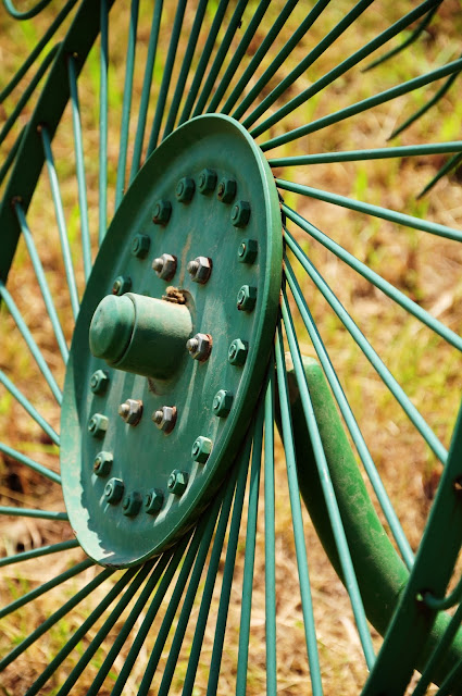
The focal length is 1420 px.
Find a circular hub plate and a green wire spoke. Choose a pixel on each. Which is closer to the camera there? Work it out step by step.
Circular hub plate: pixel (188, 386), depth ~ 114.8 cm
Green wire spoke: pixel (325, 485), depth ~ 102.5 cm
Comparison: 102.5 < 114.8
Closer to the camera: green wire spoke
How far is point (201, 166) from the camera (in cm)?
118.3
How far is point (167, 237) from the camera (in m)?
1.222
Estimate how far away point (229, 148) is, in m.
1.144
